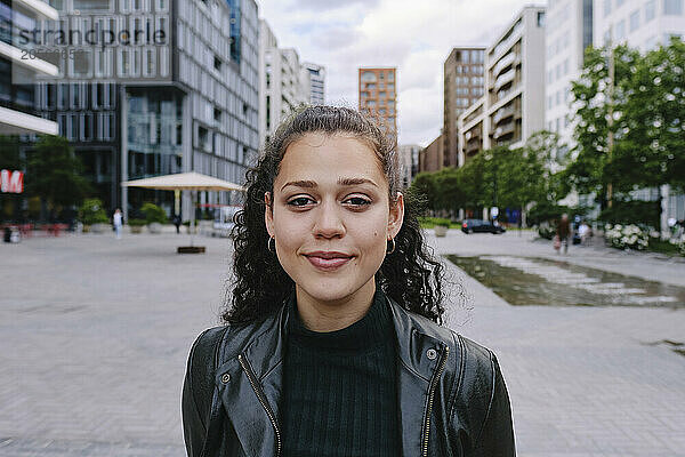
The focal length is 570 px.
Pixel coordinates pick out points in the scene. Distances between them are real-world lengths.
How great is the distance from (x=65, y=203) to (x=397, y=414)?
1727 inches

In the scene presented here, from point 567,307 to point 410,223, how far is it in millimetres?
9018

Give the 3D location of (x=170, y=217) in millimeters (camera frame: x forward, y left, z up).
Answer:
(51969, 15637, 987)

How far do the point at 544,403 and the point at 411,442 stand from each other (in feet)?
13.5

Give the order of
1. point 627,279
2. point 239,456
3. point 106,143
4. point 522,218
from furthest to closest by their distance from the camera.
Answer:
1. point 522,218
2. point 106,143
3. point 627,279
4. point 239,456

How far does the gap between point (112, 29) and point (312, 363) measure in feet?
179

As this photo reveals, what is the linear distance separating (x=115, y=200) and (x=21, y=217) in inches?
317

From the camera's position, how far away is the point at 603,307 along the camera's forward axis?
10.1 m

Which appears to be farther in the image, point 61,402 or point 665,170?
point 665,170

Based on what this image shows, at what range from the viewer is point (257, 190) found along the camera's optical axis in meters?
1.95

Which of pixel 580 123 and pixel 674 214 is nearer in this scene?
pixel 580 123

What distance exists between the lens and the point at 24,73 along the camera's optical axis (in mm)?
36031

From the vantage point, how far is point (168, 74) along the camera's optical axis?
166 ft

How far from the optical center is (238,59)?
230 feet

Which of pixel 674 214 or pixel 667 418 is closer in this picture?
pixel 667 418

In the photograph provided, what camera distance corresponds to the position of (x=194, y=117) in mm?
55062

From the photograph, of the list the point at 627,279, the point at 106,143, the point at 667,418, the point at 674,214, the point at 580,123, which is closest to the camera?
the point at 667,418

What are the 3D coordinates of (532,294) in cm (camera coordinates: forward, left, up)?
(1185, -395, -136)

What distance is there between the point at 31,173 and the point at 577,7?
2029 inches

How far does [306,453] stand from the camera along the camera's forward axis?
144cm

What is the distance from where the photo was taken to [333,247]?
57.8 inches

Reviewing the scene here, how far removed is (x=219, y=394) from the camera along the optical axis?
1533mm

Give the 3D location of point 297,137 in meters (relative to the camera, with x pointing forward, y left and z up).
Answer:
(1.56, 0.12, 0.25)
